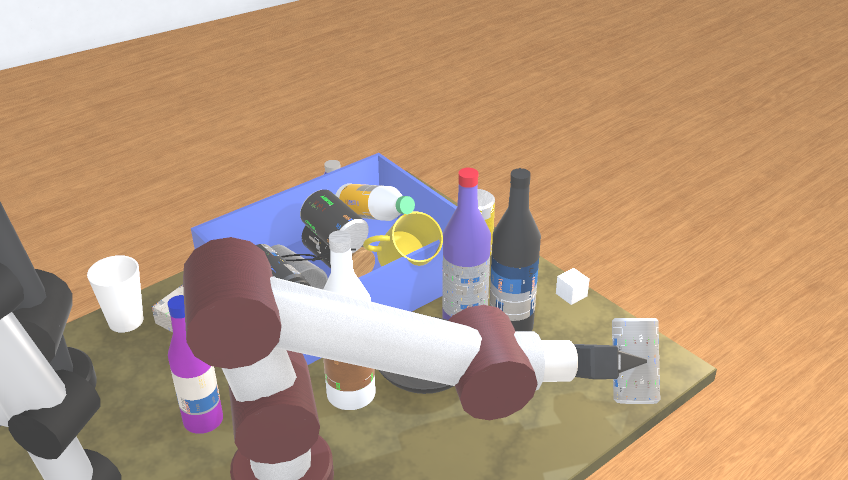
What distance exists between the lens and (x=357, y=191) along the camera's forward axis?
5.411 feet

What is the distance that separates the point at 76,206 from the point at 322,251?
6.053ft

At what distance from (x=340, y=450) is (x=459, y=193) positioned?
0.422 m

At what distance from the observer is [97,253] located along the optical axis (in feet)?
9.885

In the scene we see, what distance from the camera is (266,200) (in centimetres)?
169.5

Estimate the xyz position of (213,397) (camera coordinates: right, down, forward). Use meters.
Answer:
(-0.309, 0.231, 1.387)

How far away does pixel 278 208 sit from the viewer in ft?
5.650

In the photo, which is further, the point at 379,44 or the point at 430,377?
the point at 379,44

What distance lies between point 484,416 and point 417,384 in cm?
21.4

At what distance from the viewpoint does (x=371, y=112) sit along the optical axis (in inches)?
147.52

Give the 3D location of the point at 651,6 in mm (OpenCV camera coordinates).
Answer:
(1103, -1132, 4581)

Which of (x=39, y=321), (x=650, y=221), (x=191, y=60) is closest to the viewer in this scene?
(x=39, y=321)

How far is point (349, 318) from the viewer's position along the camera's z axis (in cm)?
117.0

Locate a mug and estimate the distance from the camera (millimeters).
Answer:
(406,238), 1676 millimeters

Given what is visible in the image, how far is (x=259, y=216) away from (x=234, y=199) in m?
1.597

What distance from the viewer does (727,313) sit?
2.758 meters

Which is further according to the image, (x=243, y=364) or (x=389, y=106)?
(x=389, y=106)

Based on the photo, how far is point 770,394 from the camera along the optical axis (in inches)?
98.25
